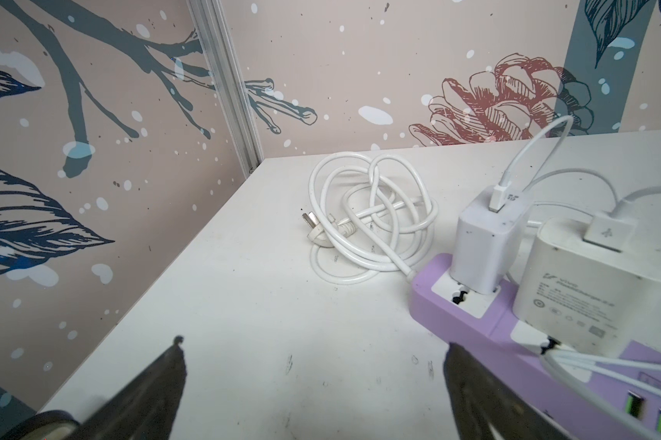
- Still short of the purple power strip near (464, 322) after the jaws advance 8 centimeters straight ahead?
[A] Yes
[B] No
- [B]
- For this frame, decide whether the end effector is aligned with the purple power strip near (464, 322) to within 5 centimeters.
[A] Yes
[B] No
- [B]
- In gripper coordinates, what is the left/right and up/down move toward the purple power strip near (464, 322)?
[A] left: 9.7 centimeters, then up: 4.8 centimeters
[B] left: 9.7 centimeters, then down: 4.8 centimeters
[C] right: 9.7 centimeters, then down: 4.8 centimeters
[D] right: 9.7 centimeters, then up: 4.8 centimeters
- [C]
